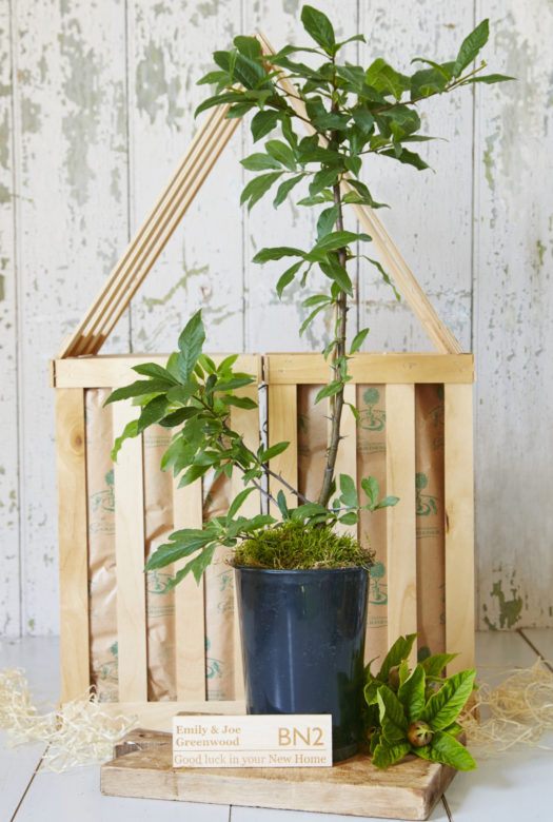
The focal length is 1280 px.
| larger object (the black plastic pot at (x=304, y=645) vs the potted tree at (x=202, y=390)) | potted tree |
| the wooden batten at (x=73, y=542) width (metres) | 0.04 |
| true width of the black plastic pot at (x=304, y=645) (metres) | 0.15 |
